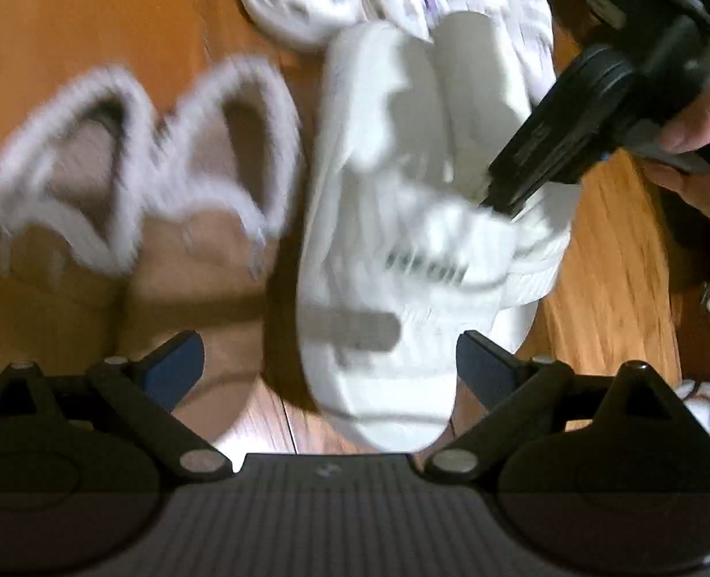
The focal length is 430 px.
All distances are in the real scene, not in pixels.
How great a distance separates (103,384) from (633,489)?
105 millimetres

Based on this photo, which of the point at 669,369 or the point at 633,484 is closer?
the point at 633,484

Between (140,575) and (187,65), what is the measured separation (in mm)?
382

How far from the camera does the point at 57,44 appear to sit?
0.259 metres

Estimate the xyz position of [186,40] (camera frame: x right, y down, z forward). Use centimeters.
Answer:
(-15.2, -22.4, 32.2)

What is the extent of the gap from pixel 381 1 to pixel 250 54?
134 millimetres

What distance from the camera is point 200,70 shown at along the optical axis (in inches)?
12.79

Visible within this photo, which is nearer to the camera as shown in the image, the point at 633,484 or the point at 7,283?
the point at 633,484

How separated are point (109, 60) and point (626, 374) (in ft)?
1.301

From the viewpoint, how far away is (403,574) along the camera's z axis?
0.141 ft

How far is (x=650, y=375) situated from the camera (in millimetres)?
82

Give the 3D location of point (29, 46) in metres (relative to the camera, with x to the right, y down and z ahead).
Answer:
(-0.279, -0.202, 0.245)

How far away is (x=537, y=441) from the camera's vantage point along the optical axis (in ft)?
0.221

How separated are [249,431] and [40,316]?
0.555ft

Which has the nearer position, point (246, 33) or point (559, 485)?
point (559, 485)

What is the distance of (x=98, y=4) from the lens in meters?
0.280

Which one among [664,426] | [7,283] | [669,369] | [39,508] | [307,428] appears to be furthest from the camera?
[669,369]

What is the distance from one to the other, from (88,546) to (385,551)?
0.039 m

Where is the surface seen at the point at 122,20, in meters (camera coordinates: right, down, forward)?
(-0.209, -0.240, 0.291)

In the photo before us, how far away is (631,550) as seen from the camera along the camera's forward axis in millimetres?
40

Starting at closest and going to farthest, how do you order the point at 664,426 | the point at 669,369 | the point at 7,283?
the point at 664,426
the point at 7,283
the point at 669,369

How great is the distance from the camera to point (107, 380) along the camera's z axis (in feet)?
0.281

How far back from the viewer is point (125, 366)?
9.6 centimetres
